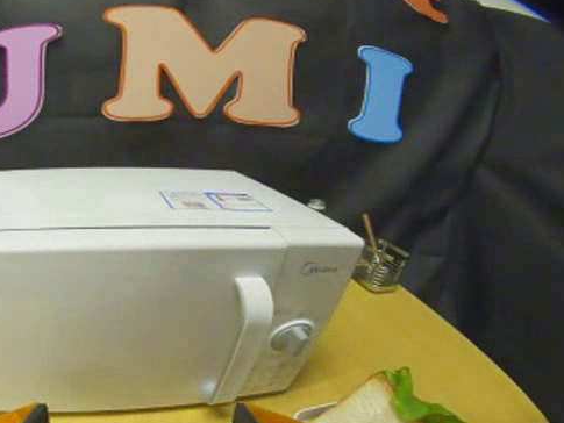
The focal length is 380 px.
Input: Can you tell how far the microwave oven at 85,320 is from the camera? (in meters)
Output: 0.211 m
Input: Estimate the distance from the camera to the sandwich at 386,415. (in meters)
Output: 0.260 m
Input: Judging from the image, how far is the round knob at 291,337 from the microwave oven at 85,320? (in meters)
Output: 0.175 m
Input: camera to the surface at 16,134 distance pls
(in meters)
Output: 0.499 m
